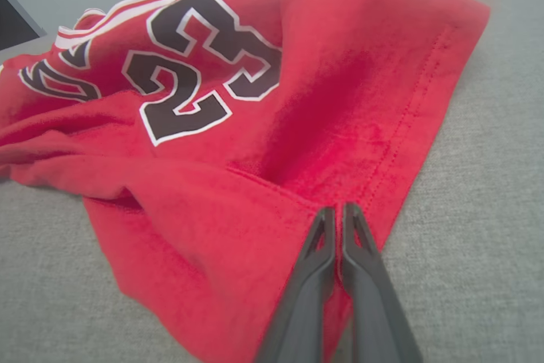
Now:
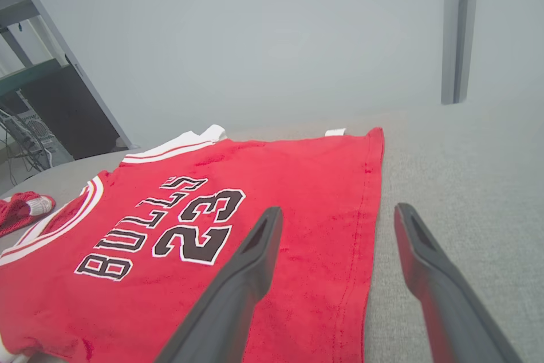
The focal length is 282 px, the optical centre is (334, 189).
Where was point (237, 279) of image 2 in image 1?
on the gripper
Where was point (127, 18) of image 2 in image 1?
out of view
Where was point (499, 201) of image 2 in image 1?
[511, 16]
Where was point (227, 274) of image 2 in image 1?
on the gripper
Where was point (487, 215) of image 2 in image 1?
[495, 30]
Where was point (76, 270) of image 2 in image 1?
out of view
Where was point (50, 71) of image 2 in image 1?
out of view
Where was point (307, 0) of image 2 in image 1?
out of view
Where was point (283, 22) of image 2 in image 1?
out of view
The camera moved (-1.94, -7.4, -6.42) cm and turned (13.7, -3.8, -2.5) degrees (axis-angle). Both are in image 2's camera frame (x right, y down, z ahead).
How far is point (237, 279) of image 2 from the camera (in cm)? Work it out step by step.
Match in image 1: it moves with the camera, so can't triangulate
Estimated depth: about 7.5 cm
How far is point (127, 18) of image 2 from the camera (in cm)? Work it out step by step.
Match in image 1: out of view, so can't triangulate
Estimated depth: about 68.2 cm
